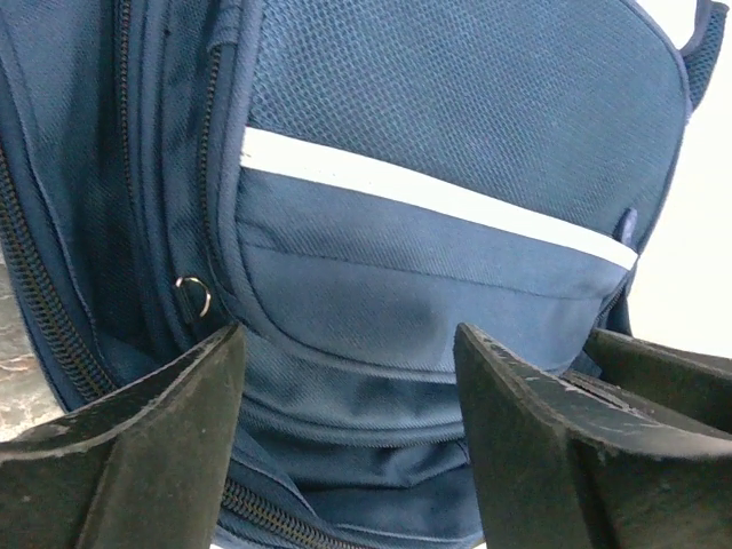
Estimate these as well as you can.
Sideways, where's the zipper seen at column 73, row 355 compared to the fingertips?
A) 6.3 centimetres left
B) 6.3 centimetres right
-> A)
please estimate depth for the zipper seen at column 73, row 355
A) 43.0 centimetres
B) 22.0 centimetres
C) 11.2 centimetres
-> C)
